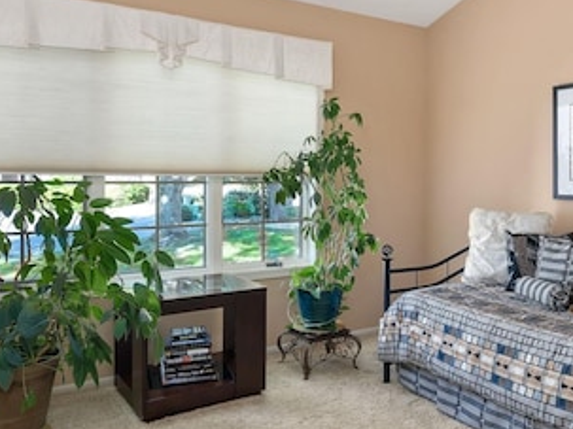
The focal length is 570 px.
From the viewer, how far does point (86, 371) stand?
2.82 metres

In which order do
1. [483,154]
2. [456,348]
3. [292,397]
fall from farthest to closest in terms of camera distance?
[483,154]
[292,397]
[456,348]

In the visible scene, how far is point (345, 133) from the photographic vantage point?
412 centimetres

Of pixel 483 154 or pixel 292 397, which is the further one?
pixel 483 154

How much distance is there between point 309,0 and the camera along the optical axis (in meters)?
4.07

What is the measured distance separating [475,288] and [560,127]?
120 cm

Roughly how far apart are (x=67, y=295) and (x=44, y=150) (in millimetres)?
917

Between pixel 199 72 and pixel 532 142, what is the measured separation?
2.26 m

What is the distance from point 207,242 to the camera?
3.95 meters

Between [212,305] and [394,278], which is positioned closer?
[212,305]

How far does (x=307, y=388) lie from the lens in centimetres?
346

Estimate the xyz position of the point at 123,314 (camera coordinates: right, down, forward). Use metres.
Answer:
(-0.78, 0.49, 3.00)

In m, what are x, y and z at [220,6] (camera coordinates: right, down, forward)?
(-0.42, -1.37, 3.81)

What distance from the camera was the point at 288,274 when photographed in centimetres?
417

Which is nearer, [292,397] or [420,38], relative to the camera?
[292,397]

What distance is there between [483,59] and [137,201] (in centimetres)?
263

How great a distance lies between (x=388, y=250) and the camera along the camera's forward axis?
359 cm

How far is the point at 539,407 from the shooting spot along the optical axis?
2370 mm

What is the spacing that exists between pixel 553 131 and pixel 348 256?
1.60m

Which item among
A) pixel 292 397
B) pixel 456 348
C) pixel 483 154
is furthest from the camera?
pixel 483 154

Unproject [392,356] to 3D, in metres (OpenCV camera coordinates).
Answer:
(0.62, 0.82, 3.30)

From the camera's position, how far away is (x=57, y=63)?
11.0 feet

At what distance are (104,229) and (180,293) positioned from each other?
54 centimetres
